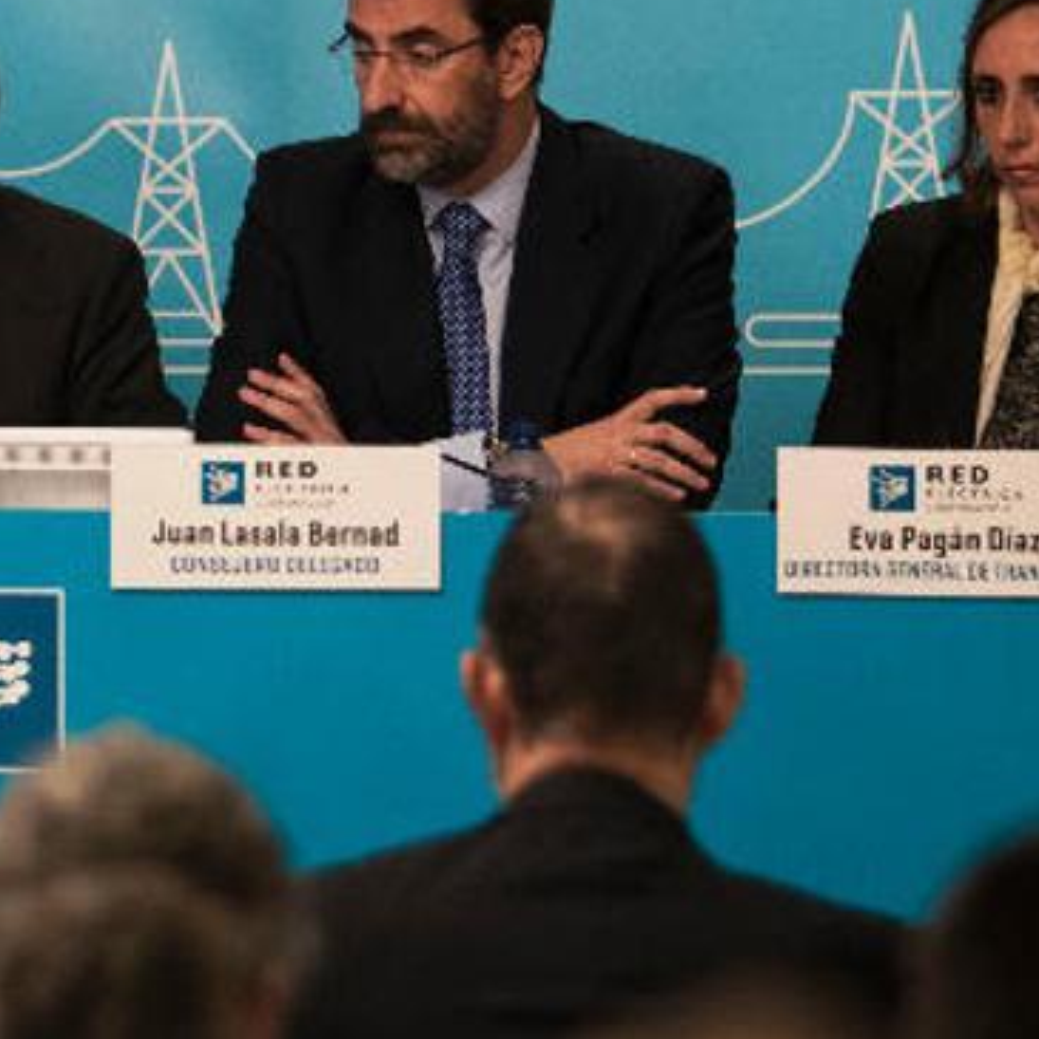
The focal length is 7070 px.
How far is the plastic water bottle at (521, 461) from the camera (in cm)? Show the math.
Edges: (500, 429), (534, 502)
Physical span ≈ 9.7 cm
Span in pixels = √((534 - 500)² + (502 - 429)²) = 81 px
Depth = focal length × physical span / span in pixels = 7070 × 9.7 / 81 = 846.7 cm
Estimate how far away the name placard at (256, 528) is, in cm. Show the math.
Edges: (108, 517), (442, 517)
Physical span ≈ 37.0 cm
Span in pixels = 442 - 108 = 334 px
Depth = focal length × physical span / span in pixels = 7070 × 37.0 / 334 = 783.2 cm
